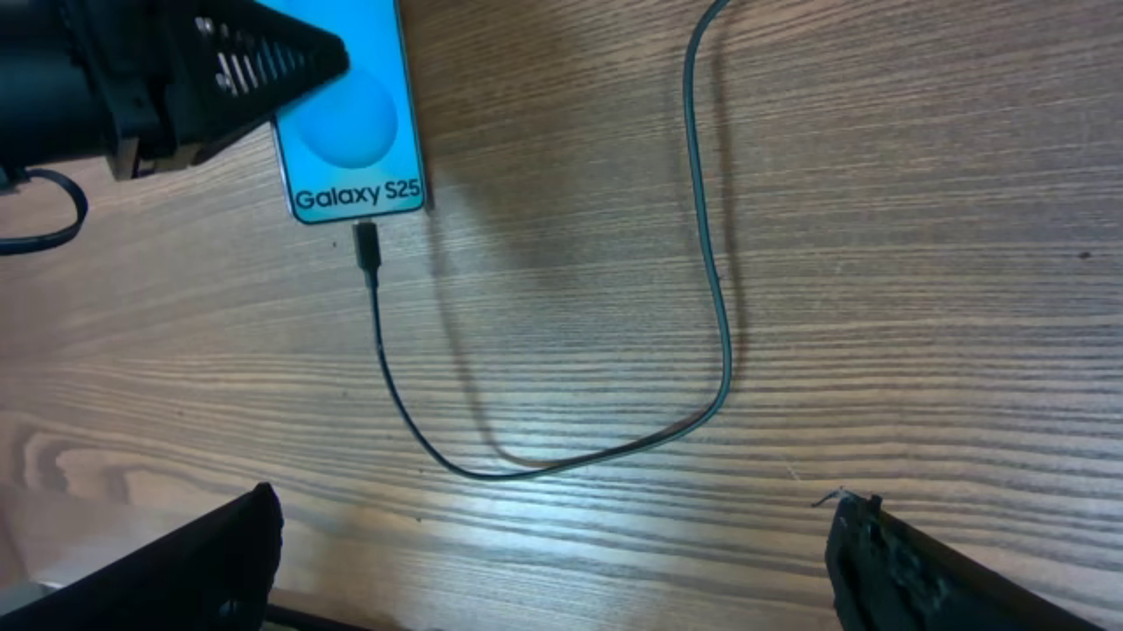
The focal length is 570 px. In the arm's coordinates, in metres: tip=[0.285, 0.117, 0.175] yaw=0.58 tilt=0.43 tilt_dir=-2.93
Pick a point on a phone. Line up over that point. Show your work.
Phone: at (344, 132)
Where the gripper would land: (720, 289)
Error right in the image ≈ -0.181 m
Error up in the image ≈ 0.068 m
Image right, in the arm's axes = (cos(yaw), sin(yaw)) = (cos(0.58), sin(0.58)) = (0.836, 0.548)
Image up, in the arm's axes = (-sin(yaw), cos(yaw)) = (-0.548, 0.836)
Move = error right × image right + error up × image up = -0.181 × (0.836, 0.548) + 0.068 × (-0.548, 0.836) = (-0.189, -0.042) m
Goal = tip + move = (0.285, 0.117) + (-0.189, -0.042) = (0.096, 0.075) m
Length of the move = √((-0.189)² + (-0.042)²) = 0.194 m
Lined up to begin with (within 0.02 m)? 0.194 ≥ 0.02, so no
